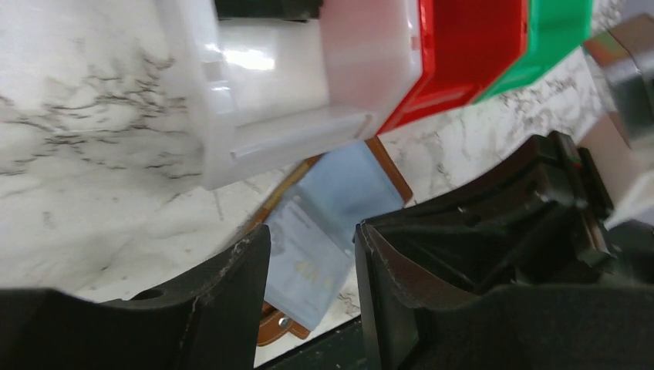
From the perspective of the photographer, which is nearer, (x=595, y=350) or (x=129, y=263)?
(x=595, y=350)

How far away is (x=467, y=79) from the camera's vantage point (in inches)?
11.12

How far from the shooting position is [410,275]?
8.7cm

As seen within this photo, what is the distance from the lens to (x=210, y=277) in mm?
85

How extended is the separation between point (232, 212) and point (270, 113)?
0.070m

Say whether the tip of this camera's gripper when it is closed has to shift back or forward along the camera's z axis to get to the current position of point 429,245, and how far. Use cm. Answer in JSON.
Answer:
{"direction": "forward", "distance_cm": 5.3}

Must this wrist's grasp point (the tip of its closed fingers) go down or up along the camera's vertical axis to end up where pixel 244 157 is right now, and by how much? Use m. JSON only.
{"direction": "up", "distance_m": 0.035}

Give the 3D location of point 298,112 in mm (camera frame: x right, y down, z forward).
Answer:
(-22, -52, 230)

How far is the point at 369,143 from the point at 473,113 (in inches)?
6.32

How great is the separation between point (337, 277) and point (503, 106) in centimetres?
28.7

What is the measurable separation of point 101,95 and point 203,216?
0.085 meters

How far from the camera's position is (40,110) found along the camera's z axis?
0.506 feet

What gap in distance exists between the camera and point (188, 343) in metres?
0.062

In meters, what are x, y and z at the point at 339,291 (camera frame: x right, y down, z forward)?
(0.008, 0.089, 0.290)

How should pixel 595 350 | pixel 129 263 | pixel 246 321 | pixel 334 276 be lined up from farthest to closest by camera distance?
1. pixel 334 276
2. pixel 129 263
3. pixel 246 321
4. pixel 595 350

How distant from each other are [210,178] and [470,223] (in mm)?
136

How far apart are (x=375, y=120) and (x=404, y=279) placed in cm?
14.7

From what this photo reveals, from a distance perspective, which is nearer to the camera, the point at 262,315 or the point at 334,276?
the point at 262,315

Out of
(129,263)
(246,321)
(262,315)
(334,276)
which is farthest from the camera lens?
(334,276)

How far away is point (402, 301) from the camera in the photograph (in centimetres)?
6.7

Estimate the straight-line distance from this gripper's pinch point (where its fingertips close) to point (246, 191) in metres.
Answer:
0.090

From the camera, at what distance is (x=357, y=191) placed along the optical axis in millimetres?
269

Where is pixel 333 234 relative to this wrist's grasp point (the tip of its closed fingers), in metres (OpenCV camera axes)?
(0.010, 0.017, 0.113)

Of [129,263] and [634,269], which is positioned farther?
[129,263]

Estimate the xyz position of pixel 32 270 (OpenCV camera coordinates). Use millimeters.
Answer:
(-147, 41, 164)

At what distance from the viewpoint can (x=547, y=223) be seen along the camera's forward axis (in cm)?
15.0

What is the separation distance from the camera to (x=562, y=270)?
0.507ft
